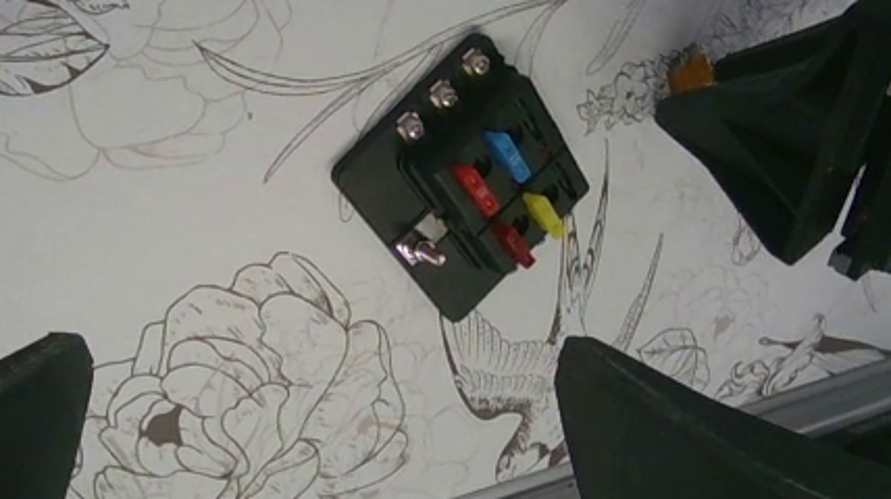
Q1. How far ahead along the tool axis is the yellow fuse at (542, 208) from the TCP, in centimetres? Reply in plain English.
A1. The fingertips would come level with the yellow fuse at (542, 208) after a forward move of 10.5 cm.

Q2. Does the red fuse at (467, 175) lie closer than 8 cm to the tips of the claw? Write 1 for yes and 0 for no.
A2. 0

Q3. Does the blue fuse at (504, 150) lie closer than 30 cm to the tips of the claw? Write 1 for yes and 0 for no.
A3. 1

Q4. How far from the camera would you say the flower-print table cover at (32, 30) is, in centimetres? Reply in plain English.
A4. The distance from the camera to the flower-print table cover is 21.1 cm.

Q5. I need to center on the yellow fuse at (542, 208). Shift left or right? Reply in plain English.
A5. The side of the gripper that the yellow fuse at (542, 208) is on is the right.

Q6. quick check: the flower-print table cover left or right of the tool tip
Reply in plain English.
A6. Relative to the gripper, the flower-print table cover is on the left.

